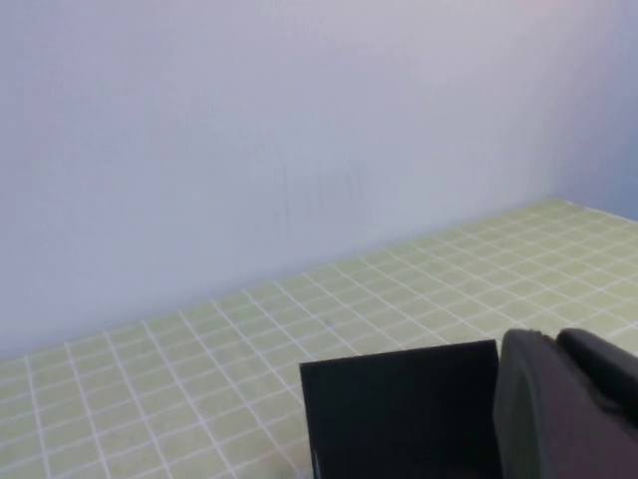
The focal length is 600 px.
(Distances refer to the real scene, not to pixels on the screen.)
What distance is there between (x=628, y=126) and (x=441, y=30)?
501mm

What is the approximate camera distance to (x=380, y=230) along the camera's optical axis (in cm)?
96.5

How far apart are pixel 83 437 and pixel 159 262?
27.3cm

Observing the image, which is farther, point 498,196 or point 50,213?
point 498,196

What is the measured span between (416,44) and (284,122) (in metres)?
0.227

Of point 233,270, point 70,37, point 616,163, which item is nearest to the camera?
point 70,37

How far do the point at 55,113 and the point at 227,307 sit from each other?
323mm

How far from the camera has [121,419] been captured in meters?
0.612

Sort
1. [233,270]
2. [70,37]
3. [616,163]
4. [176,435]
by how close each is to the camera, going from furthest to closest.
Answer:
[616,163], [233,270], [70,37], [176,435]

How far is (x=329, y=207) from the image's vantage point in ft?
2.974

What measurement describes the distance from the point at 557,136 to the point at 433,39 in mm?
336

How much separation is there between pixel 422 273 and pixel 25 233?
0.510 m

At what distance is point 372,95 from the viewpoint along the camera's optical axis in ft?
2.840

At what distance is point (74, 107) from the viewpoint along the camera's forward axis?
68.4cm

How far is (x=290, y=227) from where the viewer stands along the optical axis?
88.7cm

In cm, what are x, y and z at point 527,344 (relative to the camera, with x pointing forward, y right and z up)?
(9.9, 3.5, -1.6)

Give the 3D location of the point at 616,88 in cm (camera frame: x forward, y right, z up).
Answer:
(109.3, 54.2, 28.7)

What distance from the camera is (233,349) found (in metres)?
0.715

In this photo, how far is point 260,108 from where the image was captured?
0.793 metres

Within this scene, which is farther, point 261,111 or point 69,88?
point 261,111

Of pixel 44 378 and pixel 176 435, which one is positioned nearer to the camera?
pixel 176 435

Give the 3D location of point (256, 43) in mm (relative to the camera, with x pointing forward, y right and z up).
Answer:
(757, -74, 256)

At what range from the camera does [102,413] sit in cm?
62.5
